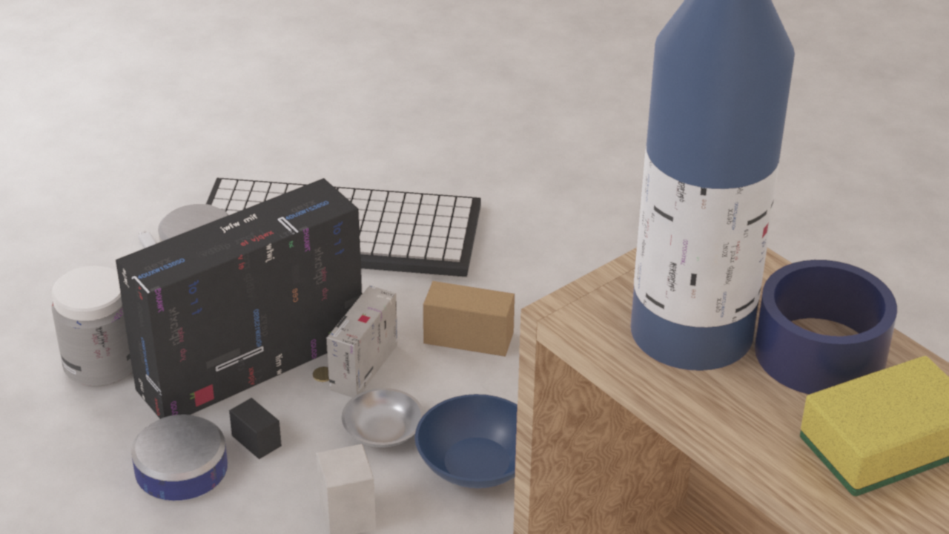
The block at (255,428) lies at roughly 5.1 feet from the camera.
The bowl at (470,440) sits 5.2 feet from the camera.
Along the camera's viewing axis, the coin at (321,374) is 5.4 feet out.
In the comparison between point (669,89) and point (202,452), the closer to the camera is point (669,89).
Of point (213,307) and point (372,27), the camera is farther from point (372,27).
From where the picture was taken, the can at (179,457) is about 5.0 feet away.
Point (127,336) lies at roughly 5.2 feet from the camera.
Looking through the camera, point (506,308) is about 5.4 feet away.
